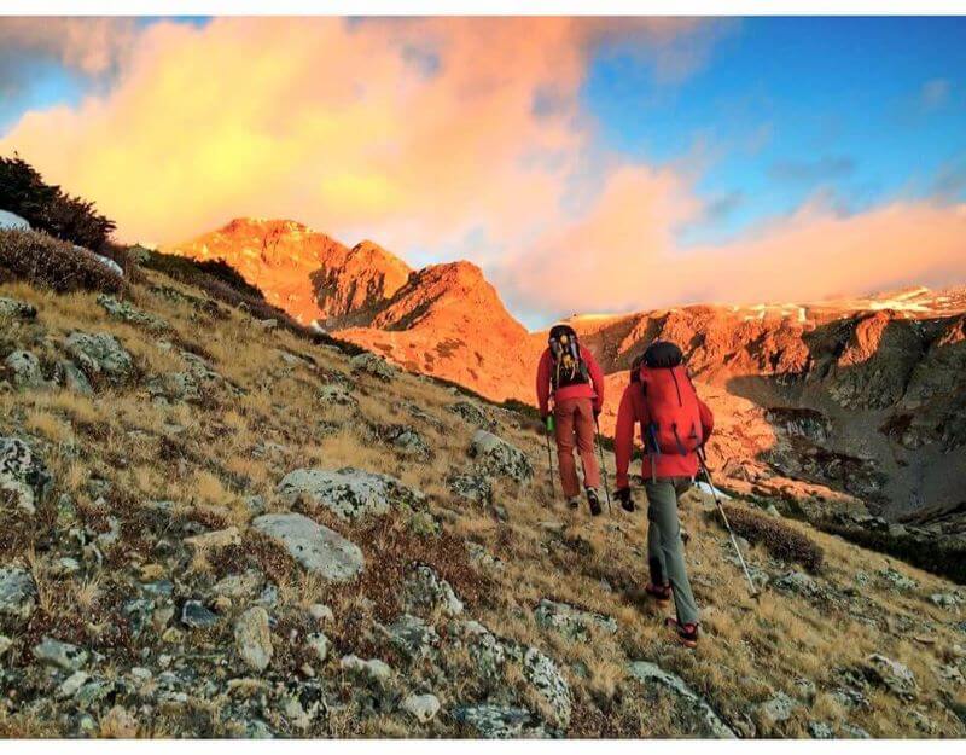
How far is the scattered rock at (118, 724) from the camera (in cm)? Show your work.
Edge pixels: (99, 724), (137, 724)
True size ≈ 23.3 cm
Size in pixels = 137 - 99 = 38 px
Focal length ≈ 590 px
Depth = focal length * true size / size in pixels = 590 * 23.3 / 38 = 361.8 cm
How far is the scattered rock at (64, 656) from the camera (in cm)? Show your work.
Edge pixels: (35, 646), (86, 664)
True size ≈ 36.4 cm
Size in pixels = sqrt((86 - 35)^2 + (664 - 646)^2) = 54 px
Depth = focal length * true size / size in pixels = 590 * 36.4 / 54 = 397.7 cm
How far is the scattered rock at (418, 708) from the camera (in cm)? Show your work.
Edge pixels: (400, 706), (440, 706)
True size ≈ 30.2 cm
Size in pixels = 440 - 400 = 40 px
Depth = focal length * true size / size in pixels = 590 * 30.2 / 40 = 445.4 cm
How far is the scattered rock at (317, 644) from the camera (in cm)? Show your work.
Edge pixels: (318, 632), (318, 660)
True size ≈ 22.4 cm
Size in pixels = 660 - 632 = 28 px
Depth = focal length * true size / size in pixels = 590 * 22.4 / 28 = 472.0 cm
